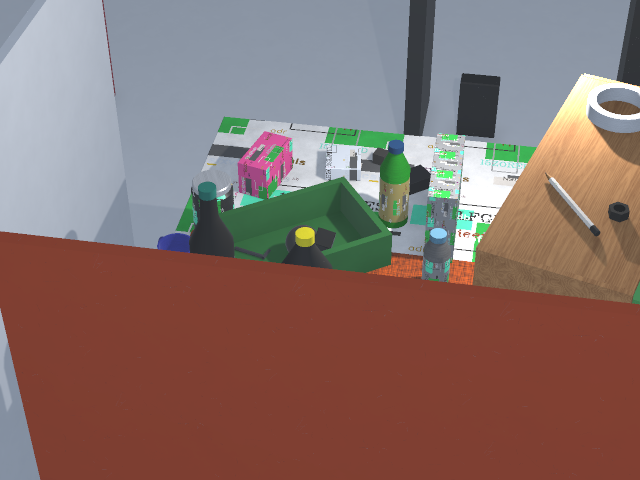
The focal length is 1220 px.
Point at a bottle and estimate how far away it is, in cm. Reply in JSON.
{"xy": [394, 186], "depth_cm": 233.4}
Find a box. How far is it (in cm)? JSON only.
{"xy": [265, 165], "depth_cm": 243.4}
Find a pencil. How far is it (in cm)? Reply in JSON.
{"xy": [573, 205], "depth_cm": 168.5}
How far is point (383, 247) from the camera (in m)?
2.28
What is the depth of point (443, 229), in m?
2.20
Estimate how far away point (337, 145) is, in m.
2.57
